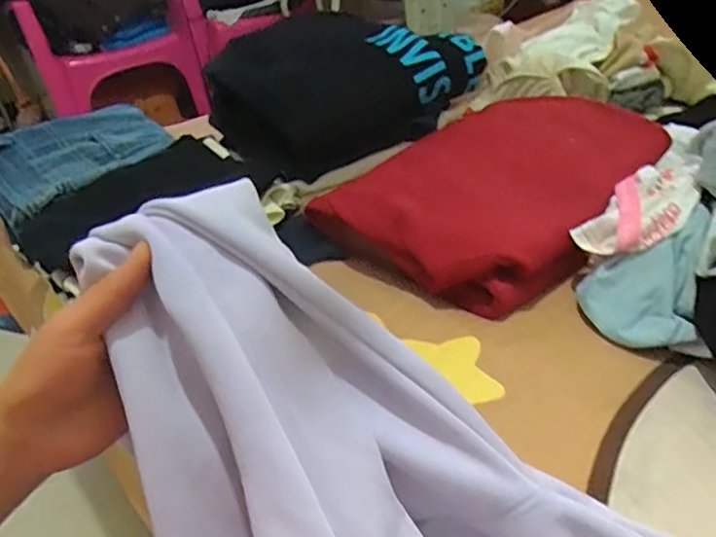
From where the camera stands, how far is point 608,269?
1.712 feet

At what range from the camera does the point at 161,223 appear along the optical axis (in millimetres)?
316

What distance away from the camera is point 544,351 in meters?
0.496

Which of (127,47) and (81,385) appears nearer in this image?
(81,385)

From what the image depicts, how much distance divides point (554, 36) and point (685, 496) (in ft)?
2.247

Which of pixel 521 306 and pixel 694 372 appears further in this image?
pixel 521 306

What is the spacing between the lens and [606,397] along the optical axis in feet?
1.482

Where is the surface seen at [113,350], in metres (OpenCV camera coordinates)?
(-0.125, 0.042, 0.302)

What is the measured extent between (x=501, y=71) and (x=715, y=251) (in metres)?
0.459

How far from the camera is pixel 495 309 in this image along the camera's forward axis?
1.774 ft

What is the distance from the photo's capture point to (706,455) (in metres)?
0.401

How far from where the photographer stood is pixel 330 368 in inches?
11.98

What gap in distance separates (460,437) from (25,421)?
218 mm

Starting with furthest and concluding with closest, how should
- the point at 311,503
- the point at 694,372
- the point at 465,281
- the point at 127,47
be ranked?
1. the point at 127,47
2. the point at 465,281
3. the point at 694,372
4. the point at 311,503

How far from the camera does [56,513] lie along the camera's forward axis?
74.9 cm

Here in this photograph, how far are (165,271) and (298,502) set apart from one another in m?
0.130

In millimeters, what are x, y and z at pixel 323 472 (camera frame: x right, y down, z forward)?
(-16, 95, 275)

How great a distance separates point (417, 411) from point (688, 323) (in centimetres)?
29.6

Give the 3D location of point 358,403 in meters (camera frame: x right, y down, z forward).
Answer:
(0.000, 0.068, 0.298)

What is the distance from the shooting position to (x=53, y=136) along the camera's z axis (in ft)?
2.780

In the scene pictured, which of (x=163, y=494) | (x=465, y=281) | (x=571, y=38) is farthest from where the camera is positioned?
(x=571, y=38)

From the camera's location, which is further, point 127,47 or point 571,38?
point 127,47

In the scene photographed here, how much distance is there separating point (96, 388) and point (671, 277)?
441mm
